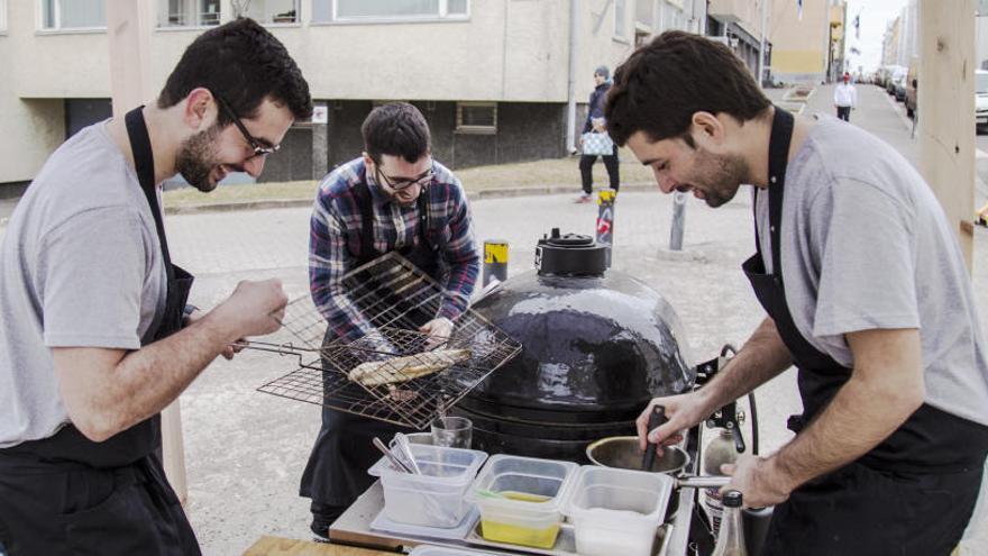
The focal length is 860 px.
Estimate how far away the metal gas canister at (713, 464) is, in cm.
308.8
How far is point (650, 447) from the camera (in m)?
2.318
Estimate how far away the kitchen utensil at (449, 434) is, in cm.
240.0
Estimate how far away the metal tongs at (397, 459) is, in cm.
216.6
